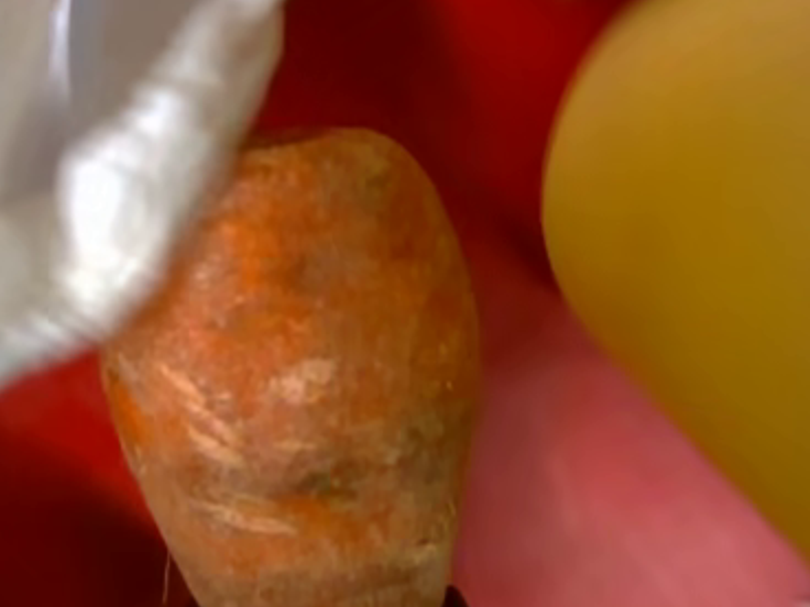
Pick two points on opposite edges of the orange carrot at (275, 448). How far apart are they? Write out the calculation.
Real size ~ 3.4 cm
Edges: (124, 448), (467, 448)
Size in pixels = 467 - 124 = 343 px
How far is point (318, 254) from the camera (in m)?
0.062
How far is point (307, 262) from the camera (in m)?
0.062
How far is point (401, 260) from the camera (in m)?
0.065
